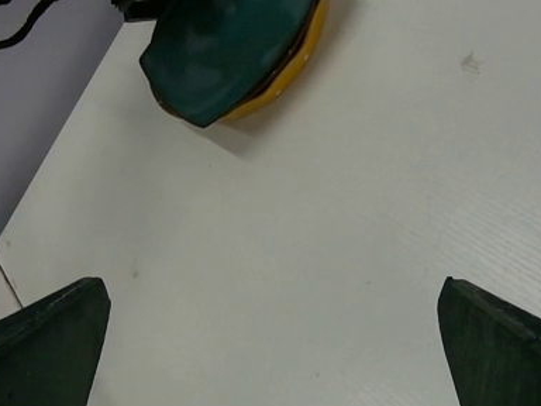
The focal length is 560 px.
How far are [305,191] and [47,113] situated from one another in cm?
46.9

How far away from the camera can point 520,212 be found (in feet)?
1.110

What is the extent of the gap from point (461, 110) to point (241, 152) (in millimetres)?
201

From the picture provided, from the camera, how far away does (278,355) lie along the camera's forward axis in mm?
411

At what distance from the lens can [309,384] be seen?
0.389 m

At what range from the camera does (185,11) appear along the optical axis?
56.0 centimetres

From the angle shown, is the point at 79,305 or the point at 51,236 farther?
the point at 51,236

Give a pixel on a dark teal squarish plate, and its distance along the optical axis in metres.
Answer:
(233,16), 0.510 metres

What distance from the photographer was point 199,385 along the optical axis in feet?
1.472

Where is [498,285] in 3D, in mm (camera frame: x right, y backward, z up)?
(137, -333, -50)

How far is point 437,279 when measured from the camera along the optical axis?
357 millimetres

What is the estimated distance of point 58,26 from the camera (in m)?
0.716

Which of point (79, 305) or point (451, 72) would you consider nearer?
point (79, 305)

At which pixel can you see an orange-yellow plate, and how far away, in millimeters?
[296, 65], 472 millimeters

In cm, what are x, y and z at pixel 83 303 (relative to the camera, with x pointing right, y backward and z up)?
(-4.5, -13.2, -2.4)

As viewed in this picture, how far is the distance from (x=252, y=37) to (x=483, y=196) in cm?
24.2

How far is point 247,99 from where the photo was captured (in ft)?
1.554

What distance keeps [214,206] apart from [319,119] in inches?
4.88

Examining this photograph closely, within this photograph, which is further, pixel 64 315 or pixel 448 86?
pixel 448 86
